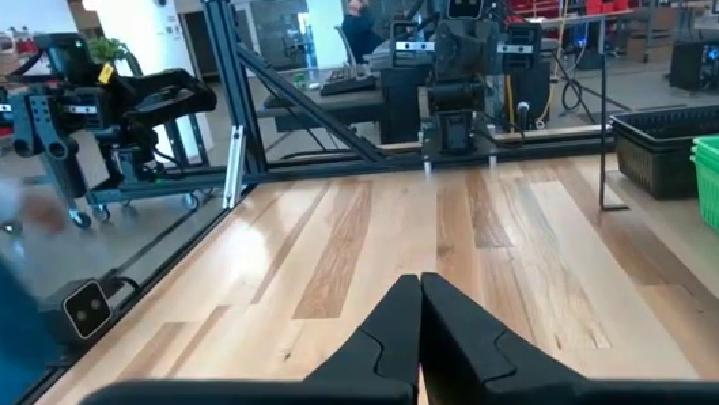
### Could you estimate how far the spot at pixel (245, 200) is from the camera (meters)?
0.769 meters

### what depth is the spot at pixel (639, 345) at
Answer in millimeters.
321 millimeters

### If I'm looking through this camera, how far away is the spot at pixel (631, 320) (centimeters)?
34.9 centimeters

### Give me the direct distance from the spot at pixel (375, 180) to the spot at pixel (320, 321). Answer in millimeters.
378 millimeters

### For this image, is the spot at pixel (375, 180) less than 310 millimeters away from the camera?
no

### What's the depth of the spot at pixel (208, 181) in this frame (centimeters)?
83.1 centimeters

